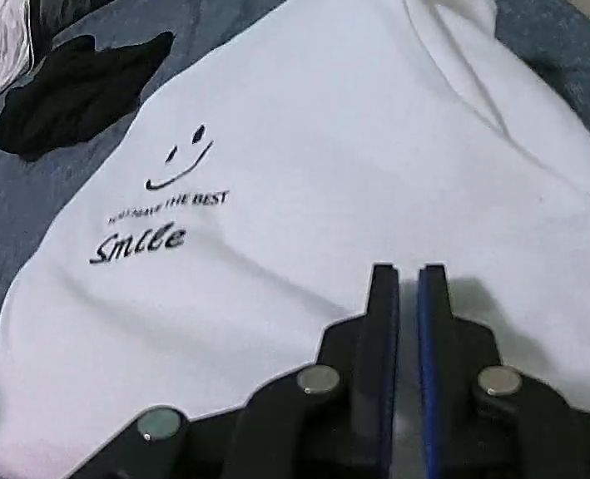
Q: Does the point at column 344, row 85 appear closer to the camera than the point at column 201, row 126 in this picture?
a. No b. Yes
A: b
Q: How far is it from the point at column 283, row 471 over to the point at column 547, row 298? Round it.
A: 3 inches
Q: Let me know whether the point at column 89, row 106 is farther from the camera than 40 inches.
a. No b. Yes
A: a
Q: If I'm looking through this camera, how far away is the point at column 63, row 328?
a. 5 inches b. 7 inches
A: b
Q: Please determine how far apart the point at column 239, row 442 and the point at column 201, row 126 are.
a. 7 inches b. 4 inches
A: a
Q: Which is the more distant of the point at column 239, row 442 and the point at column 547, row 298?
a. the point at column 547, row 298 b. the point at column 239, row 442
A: a
